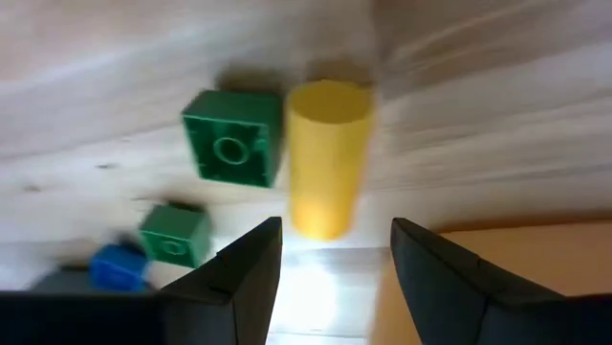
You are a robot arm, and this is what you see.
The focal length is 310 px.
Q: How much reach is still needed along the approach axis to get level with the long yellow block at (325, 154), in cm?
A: approximately 0.6 cm
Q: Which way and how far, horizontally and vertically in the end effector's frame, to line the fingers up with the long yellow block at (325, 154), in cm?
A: 0.4 cm to the left / 2.5 cm up
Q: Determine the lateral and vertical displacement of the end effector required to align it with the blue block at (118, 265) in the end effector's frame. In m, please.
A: 0.143 m to the left / 0.077 m down
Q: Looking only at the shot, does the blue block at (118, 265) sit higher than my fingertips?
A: no
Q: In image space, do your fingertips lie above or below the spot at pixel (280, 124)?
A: below
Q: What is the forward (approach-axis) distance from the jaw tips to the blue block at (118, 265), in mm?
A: approximately 82 mm
